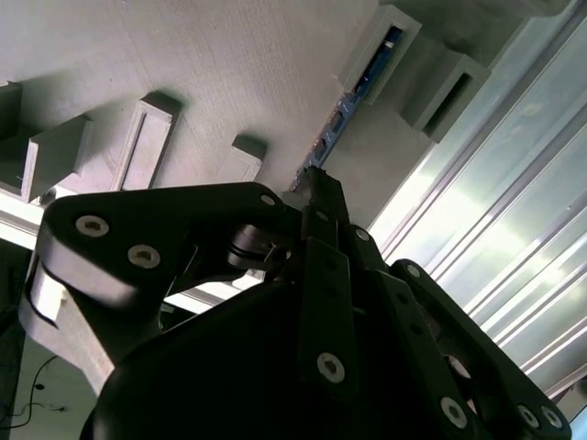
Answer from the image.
Query: Of the two, the surface at (x=305, y=313) and the surface at (x=66, y=416), which is closest to the camera?
Result: The surface at (x=305, y=313)
Query: What depth would a depth sensor at the camera report for the surface at (x=548, y=297)?
Result: ~0.245 m
Query: How far are the surface at (x=66, y=416) and the surface at (x=176, y=235) from each other?
Result: ~1.983 m
